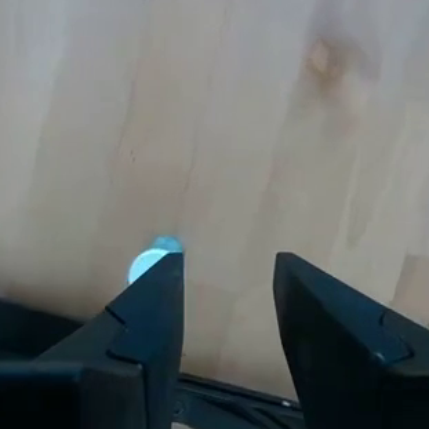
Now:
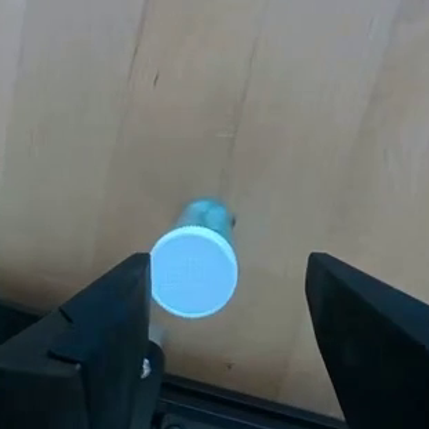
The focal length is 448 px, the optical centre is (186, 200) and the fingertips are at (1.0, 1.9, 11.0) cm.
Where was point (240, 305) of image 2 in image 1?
[188, 308]
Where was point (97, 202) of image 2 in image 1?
[89, 234]
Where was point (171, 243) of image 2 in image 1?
[145, 259]
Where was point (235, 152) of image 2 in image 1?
[185, 204]
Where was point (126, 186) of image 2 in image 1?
[111, 224]
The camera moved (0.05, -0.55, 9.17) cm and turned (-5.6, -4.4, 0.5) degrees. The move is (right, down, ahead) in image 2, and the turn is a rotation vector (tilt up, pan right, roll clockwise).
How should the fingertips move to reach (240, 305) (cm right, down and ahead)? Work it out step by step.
Match in image 1: (188, 308)
Lens distortion: small
Without the rotation = (188, 308) rotated by (5.6, 4.4, -0.5) degrees = (223, 263)
Shift in y = 263 − 305 = -42 px
Pixels from centre = 263 − 200 = 63 px
Depth = (focal length × move down − pixels from centre × move ahead) / shift = (448 × (-0.55) − 63 × 9.17) / (-42) = (-246.4 − 577.71) / (-42) = -824.11 / (-42) = 19.6 cm
Right of the camera = (x − centre x) × depth / focal length = (240 − 186) × 19.6 / 448 = 2.4 cm
Down from the camera = (y − centre y) × depth / focal length = (305 − 200) × 19.6 / 448 = 4.6 cm
From the fingertips = (right, down, depth) − fingertips = (2.4, 4.6, 19.6) − (1.0, 1.9, 11.0) = (1.4, 2.7, 8.6) cm
Between the fingers? no
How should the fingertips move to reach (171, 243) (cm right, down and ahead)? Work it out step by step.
Match in image 1: (145, 259)
Lens distortion: small
Without the rotation = (145, 259) rotated by (5.6, 4.4, -0.5) degrees = (180, 215)
Shift in y = 215 − 243 = -28 px
Pixels from centre = 215 − 200 = 15 px
Depth = (focal length × move down − pixels from centre × move ahead) / shift = (448 × (-0.55) − 15 × 9.17) / (-28) = (-246.4 − 137.55) / (-28) = -383.95 / (-28) = 13.7 cm
Right of the camera = (x − centre x) × depth / focal length = (171 − 186) × 13.7 / 448 = -0.5 cm
Down from the camera = (y − centre y) × depth / focal length = (243 − 200) × 13.7 / 448 = 1.3 cm
From the fingertips = (right, down, depth) − fingertips = (-0.5, 1.3, 13.7) − (1.0, 1.9, 11.0) = (-1.5, -0.6, 2.7) cm
Between the fingers? no
